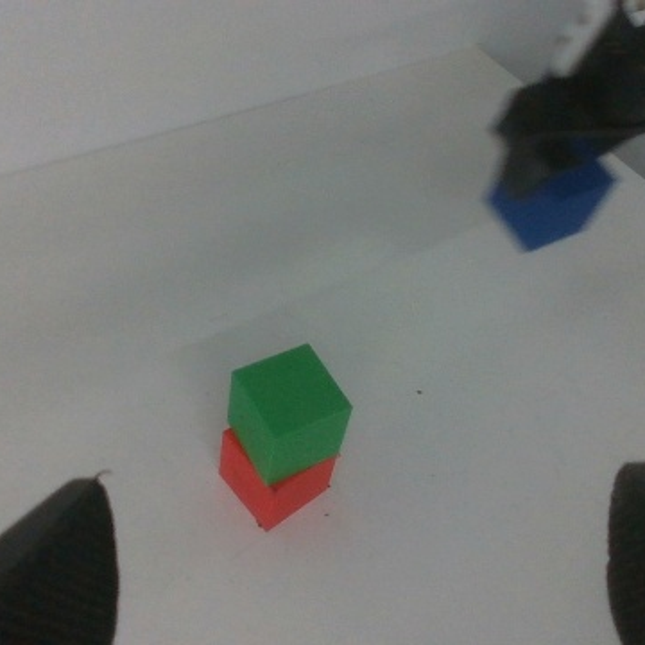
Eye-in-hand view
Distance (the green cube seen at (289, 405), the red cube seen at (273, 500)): 2.8 inches
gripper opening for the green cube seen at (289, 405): 2.6 inches
